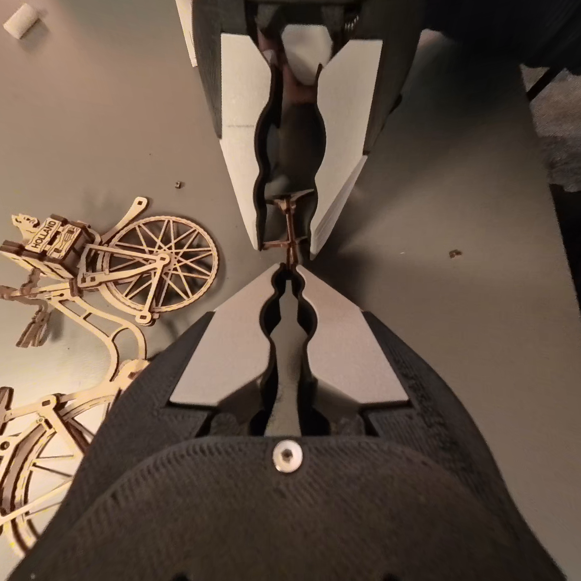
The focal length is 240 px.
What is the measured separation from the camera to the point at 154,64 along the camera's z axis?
7.78 inches

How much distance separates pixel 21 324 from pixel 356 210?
0.237m

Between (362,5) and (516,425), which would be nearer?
(362,5)

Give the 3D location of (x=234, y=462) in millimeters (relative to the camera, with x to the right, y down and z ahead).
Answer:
(-11, 35, 49)

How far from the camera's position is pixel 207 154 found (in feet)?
0.596

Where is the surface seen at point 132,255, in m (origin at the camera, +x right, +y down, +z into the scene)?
(-0.097, -0.022, 0.149)

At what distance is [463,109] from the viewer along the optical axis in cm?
18.4

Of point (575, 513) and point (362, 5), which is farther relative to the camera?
point (575, 513)

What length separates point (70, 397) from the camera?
4.78 inches

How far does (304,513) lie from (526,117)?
0.278 m

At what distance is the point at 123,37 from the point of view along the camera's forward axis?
8.00 inches

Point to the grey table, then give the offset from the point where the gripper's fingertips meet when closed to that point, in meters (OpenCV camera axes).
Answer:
(440, 314), offset (0.096, 0.030, 0.004)

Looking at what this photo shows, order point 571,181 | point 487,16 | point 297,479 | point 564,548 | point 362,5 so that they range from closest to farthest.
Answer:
1. point 297,479
2. point 362,5
3. point 564,548
4. point 487,16
5. point 571,181

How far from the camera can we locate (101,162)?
0.596 feet

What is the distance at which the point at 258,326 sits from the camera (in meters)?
0.088

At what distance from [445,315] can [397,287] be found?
0.111ft

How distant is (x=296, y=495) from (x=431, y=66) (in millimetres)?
282

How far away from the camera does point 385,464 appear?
49 mm
